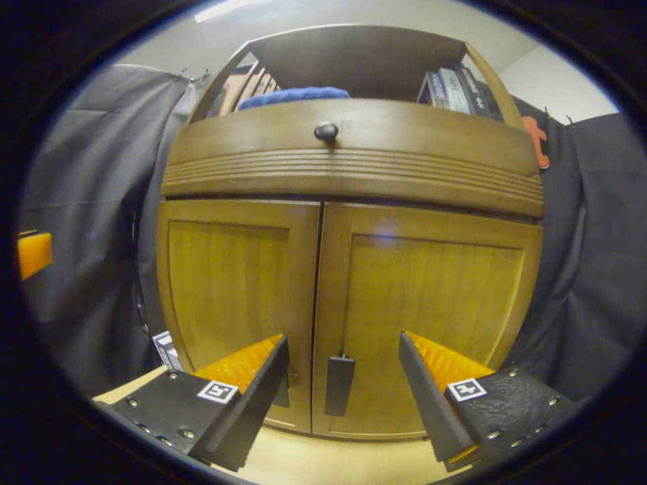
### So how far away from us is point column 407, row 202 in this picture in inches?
Approximately 7.7 inches

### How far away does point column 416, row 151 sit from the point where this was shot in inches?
Approximately 7.3 inches

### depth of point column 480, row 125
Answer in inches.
Approximately 6.7 inches

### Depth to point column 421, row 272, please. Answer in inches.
Approximately 7.5 inches

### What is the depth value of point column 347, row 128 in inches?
Approximately 8.0 inches

